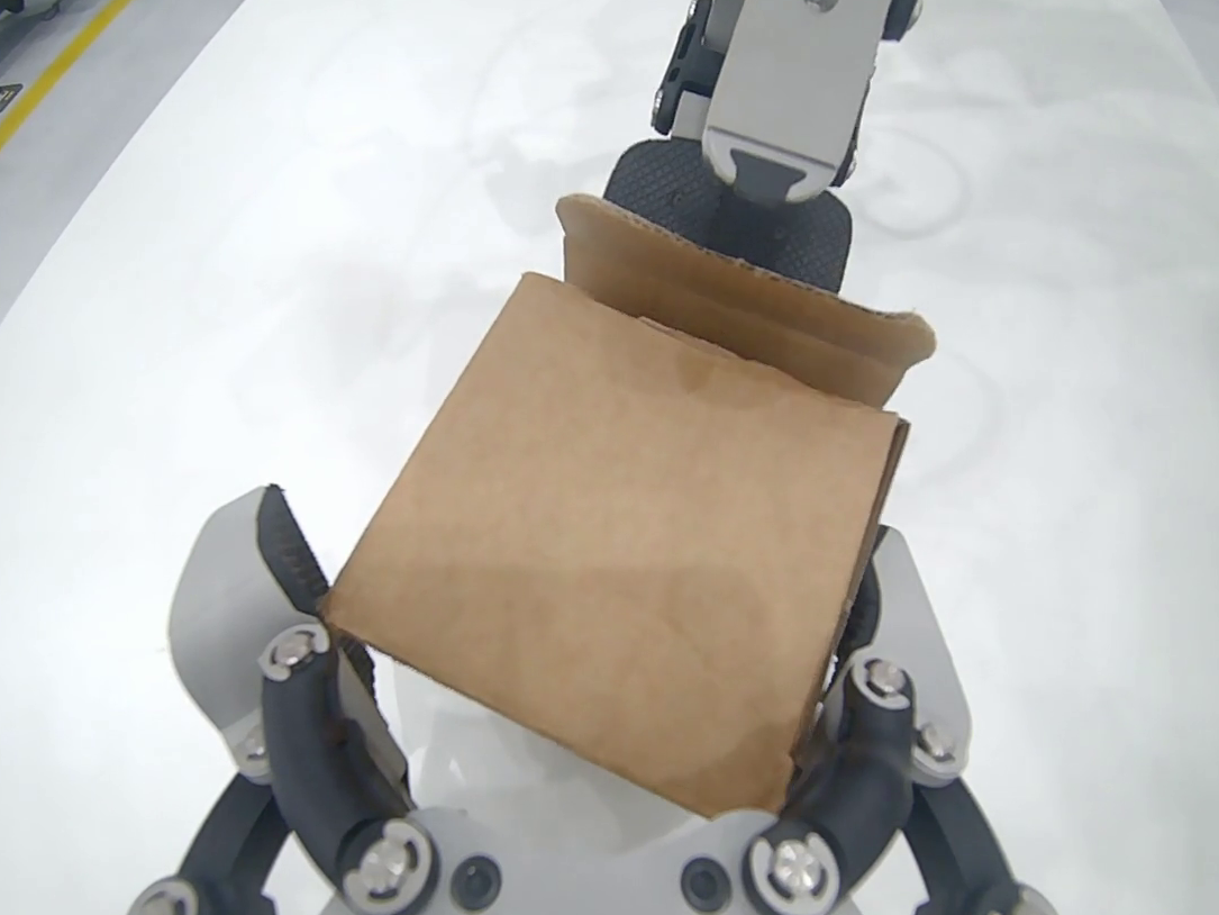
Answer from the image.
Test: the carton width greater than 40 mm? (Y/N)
Y
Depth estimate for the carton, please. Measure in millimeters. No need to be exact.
88 mm
